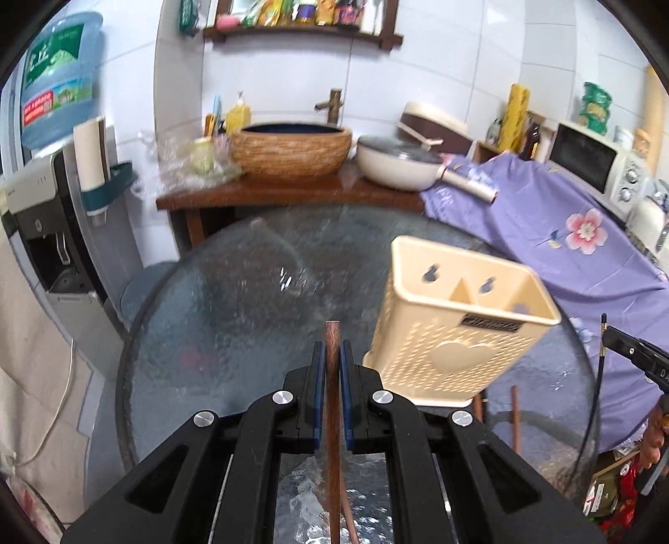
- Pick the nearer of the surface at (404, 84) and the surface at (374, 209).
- the surface at (374, 209)
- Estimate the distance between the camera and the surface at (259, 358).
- 0.277 m
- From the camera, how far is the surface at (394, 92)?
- 0.850 m
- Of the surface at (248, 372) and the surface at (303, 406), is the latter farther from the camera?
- no
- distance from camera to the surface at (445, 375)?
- 0.203 m
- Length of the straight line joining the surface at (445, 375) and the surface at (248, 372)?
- 0.203 m
